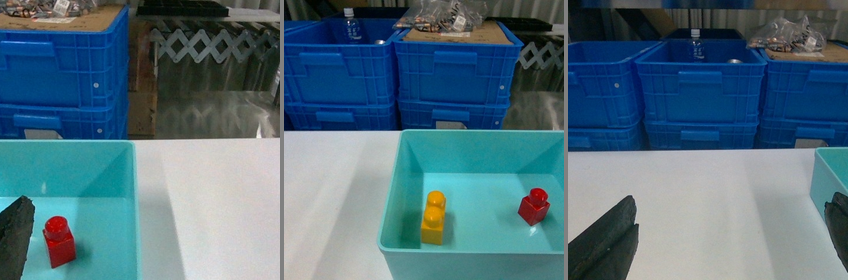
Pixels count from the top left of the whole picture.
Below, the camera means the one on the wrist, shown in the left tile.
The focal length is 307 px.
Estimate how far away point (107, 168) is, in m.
0.450
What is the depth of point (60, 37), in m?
0.581
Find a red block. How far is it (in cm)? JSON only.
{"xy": [58, 243], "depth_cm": 35.4}
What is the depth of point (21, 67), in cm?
61.8
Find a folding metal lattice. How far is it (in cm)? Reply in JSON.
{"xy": [216, 45], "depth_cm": 151.6}
